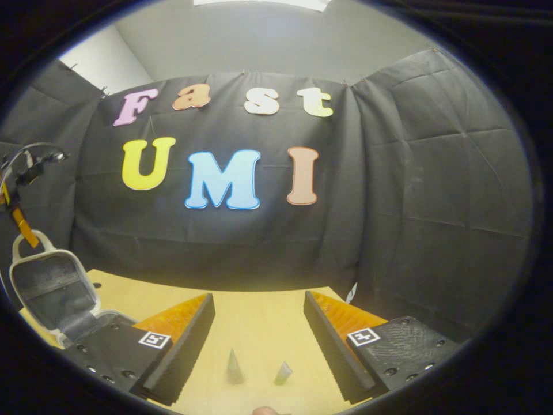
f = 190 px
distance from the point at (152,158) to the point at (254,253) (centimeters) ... 73
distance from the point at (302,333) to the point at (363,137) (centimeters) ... 102
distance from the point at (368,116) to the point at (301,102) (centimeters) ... 38
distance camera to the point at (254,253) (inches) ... 31
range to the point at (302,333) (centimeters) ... 42
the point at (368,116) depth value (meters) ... 0.80
